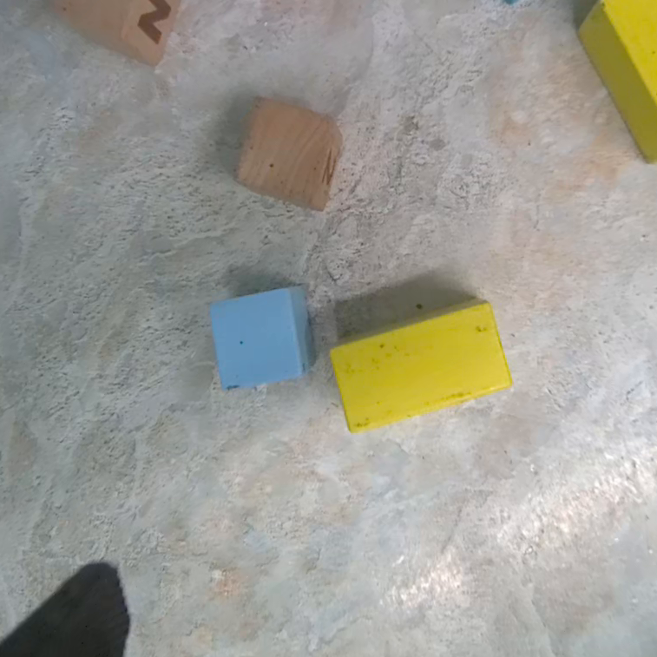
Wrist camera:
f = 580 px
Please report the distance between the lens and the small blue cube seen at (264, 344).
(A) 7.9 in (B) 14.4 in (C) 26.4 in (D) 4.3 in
A
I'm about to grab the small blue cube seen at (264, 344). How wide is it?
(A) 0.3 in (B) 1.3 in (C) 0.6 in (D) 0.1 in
B
